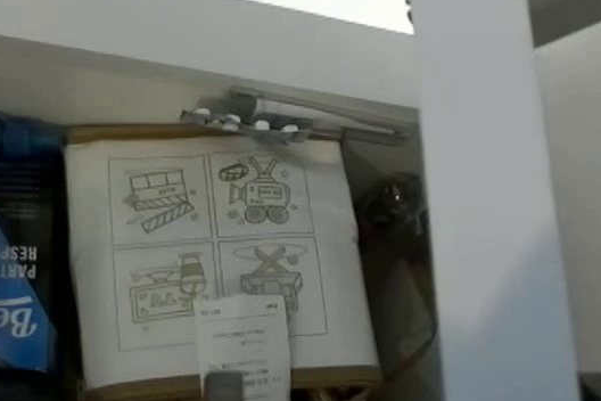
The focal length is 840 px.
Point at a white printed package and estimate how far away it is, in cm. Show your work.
Pixel: (212, 218)
Endpoints: (73, 267), (357, 244)
Apparent span = √((357 − 73)² + (267 − 244)²) = 285 px
Real span ≈ 18.1 cm
Distance from the camera = focal length × real span ÷ apparent span = 840 × 18.1 ÷ 285 = 53.3 cm
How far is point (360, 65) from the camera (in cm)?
53.8
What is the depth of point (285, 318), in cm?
50.2
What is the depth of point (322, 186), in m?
0.549
